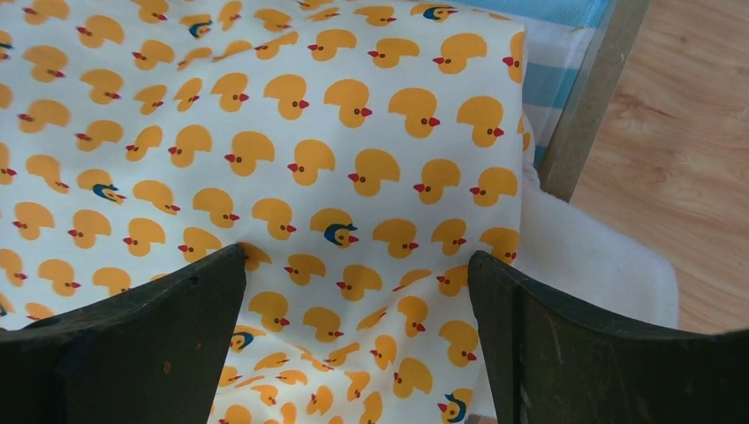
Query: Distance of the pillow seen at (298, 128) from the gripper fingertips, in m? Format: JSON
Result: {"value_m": 0.053}
